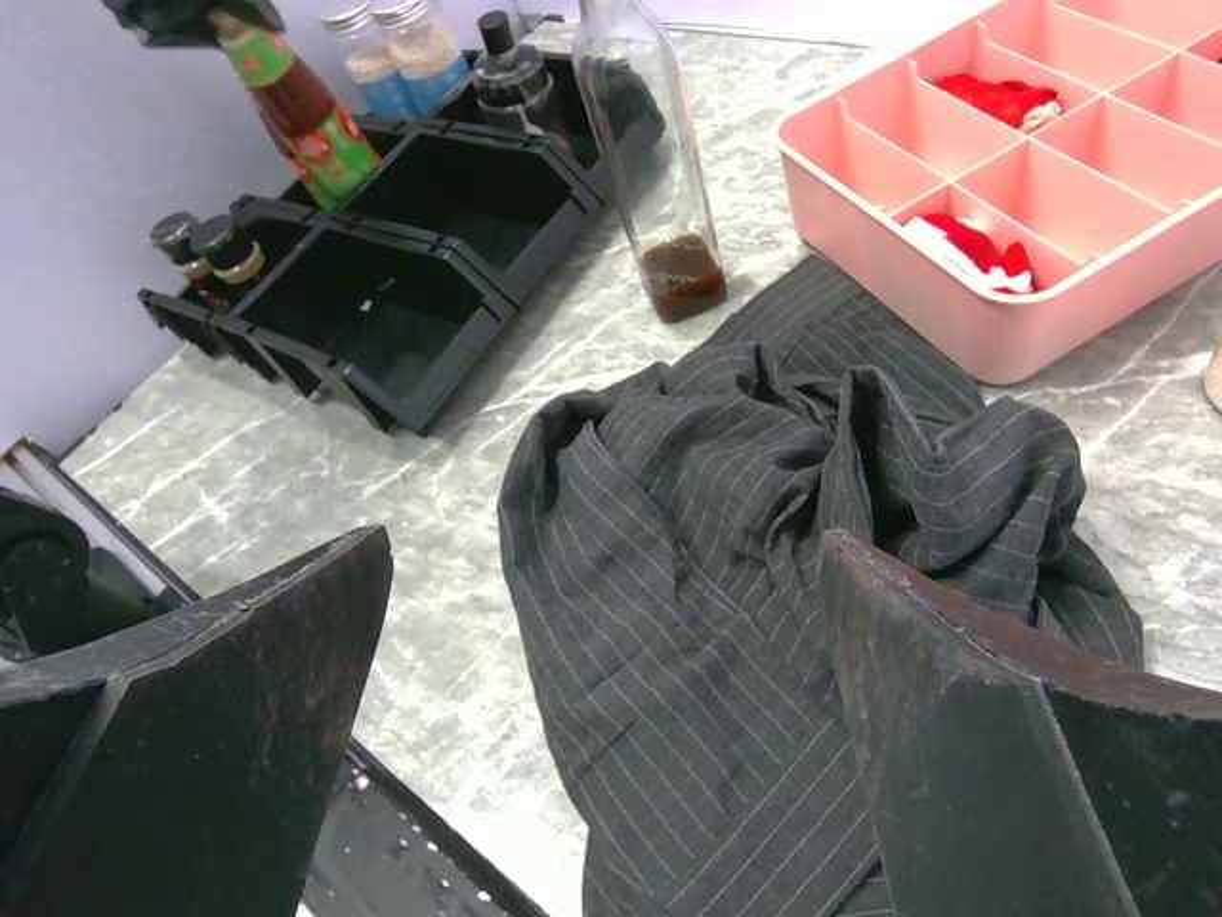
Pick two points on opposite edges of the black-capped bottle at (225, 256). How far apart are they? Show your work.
True size ≈ 3.9 cm
Edge pixels: (212, 267), (251, 237)
Size in the image = √((251 − 212)² + (267 − 237)²) = 49 px
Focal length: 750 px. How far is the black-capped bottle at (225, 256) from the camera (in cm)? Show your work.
Depth = focal length × true size ÷ size in the image = 750 × 3.9 ÷ 49 = 59.7 cm
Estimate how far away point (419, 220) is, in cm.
66.4
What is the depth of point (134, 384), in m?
0.723
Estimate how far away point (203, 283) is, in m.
0.629
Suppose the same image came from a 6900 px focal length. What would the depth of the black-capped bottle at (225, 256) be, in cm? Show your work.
Depth = focal length × true size ÷ size in the image = 6900 × 3.9 ÷ 49 = 549.2 cm
